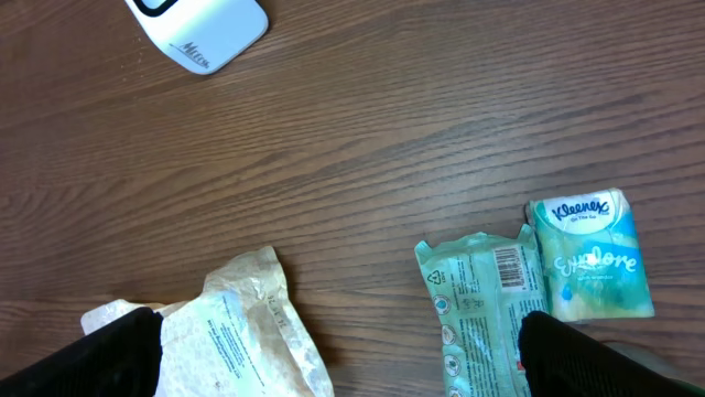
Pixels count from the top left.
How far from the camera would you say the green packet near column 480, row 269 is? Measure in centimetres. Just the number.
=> 23
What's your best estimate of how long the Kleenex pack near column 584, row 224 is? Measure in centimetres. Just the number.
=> 7
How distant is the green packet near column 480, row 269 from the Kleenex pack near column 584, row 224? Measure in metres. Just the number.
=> 0.07
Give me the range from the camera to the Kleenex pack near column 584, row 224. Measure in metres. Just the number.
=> 0.21
